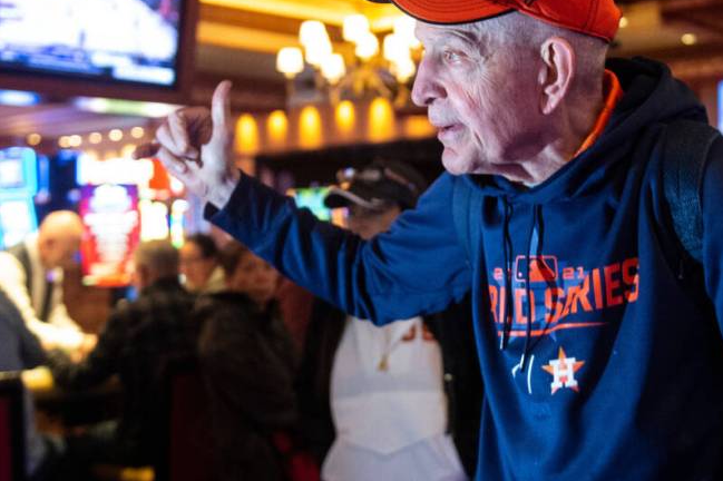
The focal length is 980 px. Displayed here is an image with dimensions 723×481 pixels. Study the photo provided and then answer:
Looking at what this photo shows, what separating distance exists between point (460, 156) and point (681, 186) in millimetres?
254

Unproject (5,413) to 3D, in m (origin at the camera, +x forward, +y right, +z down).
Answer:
(2.93, -1.06, 0.52)

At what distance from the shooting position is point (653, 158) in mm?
1028

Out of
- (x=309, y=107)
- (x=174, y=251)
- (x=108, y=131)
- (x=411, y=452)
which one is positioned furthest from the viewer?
(x=108, y=131)

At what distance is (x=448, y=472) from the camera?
2309 mm

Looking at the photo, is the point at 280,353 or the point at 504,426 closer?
the point at 504,426

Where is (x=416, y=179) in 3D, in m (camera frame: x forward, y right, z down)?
(2.64, 0.15, -0.16)

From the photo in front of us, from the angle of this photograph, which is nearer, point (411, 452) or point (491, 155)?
point (491, 155)

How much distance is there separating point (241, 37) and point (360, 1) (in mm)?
1385

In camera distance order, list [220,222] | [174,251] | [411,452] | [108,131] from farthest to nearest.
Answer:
[108,131], [174,251], [411,452], [220,222]

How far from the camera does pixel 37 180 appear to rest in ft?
22.6

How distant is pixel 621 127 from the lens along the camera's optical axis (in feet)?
3.46

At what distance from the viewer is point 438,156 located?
823 centimetres

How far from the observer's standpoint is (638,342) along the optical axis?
100 centimetres

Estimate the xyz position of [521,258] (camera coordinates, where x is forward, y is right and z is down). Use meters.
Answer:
(1.13, 0.19, 0.02)

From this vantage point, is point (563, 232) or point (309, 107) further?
point (309, 107)

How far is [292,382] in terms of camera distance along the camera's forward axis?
10.6 feet

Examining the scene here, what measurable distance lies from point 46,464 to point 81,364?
589 millimetres

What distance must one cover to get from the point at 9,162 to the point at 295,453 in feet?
15.1

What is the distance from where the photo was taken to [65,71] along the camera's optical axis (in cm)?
385

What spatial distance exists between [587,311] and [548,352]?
68 millimetres

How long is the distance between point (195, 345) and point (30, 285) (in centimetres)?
197

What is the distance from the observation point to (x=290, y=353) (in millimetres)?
3370
